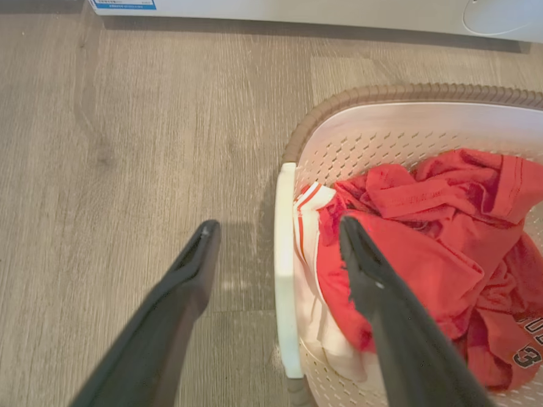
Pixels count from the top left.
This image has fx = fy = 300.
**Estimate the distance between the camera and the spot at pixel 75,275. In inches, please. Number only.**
12.1

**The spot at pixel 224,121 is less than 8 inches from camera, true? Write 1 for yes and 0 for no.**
0

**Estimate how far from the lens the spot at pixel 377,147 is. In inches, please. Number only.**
10.3

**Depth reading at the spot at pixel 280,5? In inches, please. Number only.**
13.0

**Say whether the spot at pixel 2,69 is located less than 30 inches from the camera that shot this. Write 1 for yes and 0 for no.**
1

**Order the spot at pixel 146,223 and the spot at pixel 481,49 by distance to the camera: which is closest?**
spot at pixel 146,223

